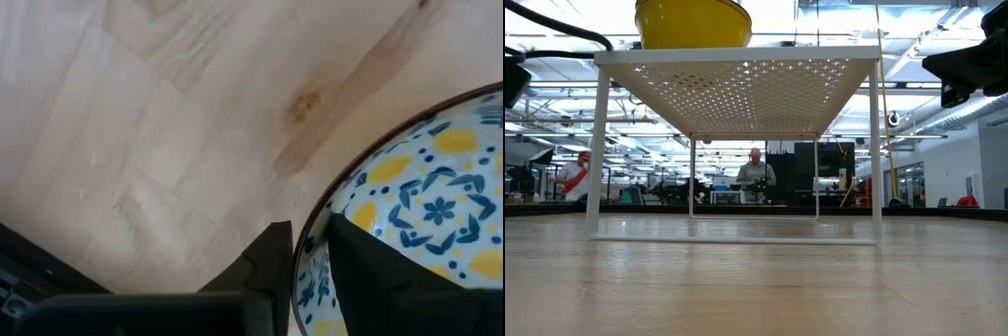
The bowl at (435, 212) has a depth from the camera of 12.6 centimeters.
